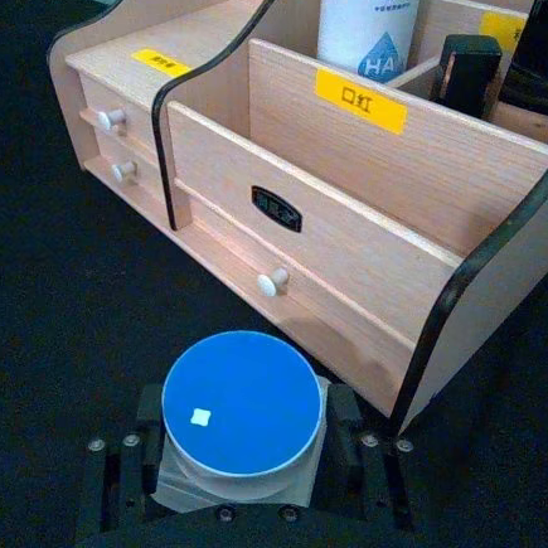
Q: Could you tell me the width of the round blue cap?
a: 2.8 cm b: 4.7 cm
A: b
